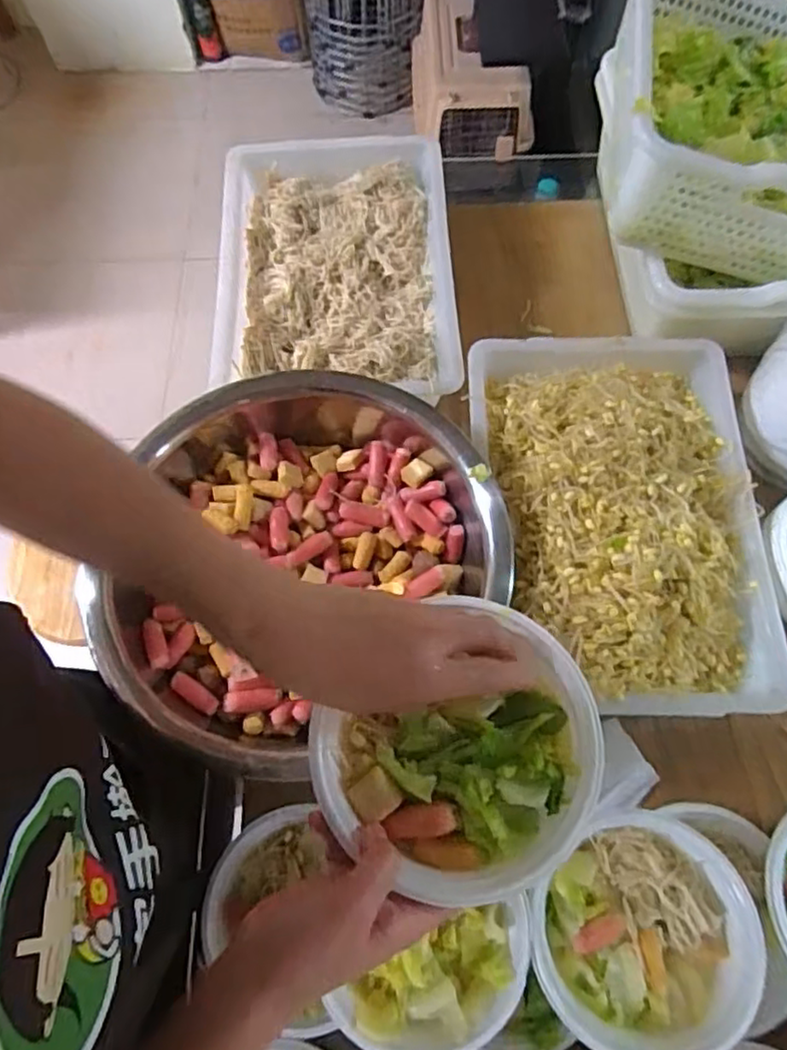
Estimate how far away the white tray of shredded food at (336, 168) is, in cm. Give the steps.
Edge pixels: (429, 139), (429, 404)
Physical size ≈ 31.8 cm
Size in the image = 404 - 139 = 265 px
Focal length ≈ 650 px
Depth = focal length · physical size / size in the image = 650 · 31.8 / 265 = 78.0 cm
